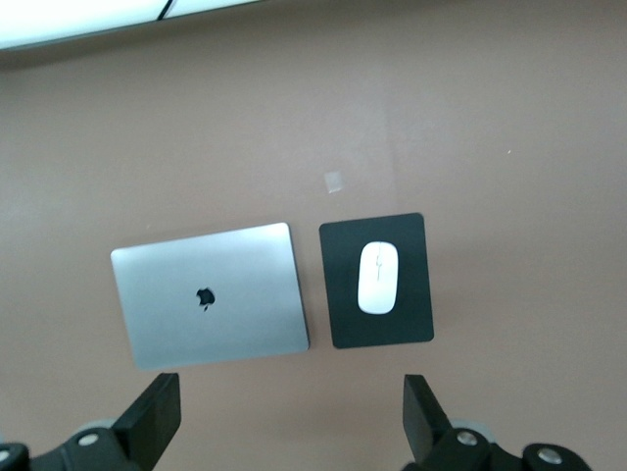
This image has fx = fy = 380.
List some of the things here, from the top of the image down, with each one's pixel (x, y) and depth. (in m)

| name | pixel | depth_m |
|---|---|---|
| white computer mouse | [379, 261] | 0.576 |
| silver laptop | [235, 294] | 0.611 |
| black mouse pad | [409, 320] | 0.604 |

